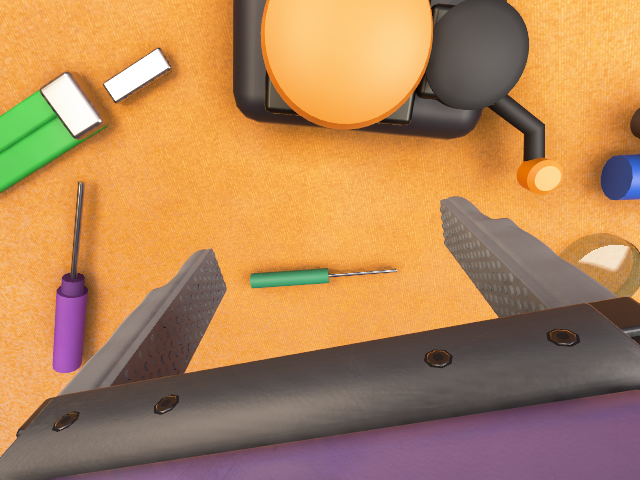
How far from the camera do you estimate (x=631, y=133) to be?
0.341 meters

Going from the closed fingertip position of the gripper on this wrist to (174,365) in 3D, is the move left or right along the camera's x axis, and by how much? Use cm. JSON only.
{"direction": "left", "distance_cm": 5.4}

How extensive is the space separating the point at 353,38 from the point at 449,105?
91mm

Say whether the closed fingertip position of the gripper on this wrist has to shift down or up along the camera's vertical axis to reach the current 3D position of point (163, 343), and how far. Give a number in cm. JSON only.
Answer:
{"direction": "down", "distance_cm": 3.2}

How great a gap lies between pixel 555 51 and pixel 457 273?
0.215 metres

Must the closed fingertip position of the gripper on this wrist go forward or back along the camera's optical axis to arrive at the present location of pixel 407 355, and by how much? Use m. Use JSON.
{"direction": "back", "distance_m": 0.118}

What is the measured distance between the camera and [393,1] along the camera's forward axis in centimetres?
21.4

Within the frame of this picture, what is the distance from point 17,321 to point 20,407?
13.1cm

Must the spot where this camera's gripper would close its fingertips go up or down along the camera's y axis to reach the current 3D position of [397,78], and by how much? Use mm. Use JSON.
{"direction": "up", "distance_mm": 102}

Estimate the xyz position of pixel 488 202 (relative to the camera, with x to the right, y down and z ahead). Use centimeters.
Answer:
(16.3, -3.6, 36.7)

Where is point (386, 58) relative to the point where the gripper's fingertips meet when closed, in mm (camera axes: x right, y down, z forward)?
(35, -110, 38)

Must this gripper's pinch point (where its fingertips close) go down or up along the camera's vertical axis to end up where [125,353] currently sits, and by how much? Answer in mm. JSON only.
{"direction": "down", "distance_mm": 31}

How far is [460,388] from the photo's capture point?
59 millimetres

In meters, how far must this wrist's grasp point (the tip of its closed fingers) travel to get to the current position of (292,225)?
0.198

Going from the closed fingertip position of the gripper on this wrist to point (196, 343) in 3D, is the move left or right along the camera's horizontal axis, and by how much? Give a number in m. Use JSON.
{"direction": "left", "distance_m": 0.052}

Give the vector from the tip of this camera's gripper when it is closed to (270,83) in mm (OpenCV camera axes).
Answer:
(-39, -116, 87)

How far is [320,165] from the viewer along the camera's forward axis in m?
0.358

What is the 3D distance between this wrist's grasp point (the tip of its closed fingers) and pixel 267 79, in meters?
0.152

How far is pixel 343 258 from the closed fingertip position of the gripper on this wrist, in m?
0.208

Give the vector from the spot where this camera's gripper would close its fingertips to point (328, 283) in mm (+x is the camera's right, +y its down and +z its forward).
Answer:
(5, 43, 217)
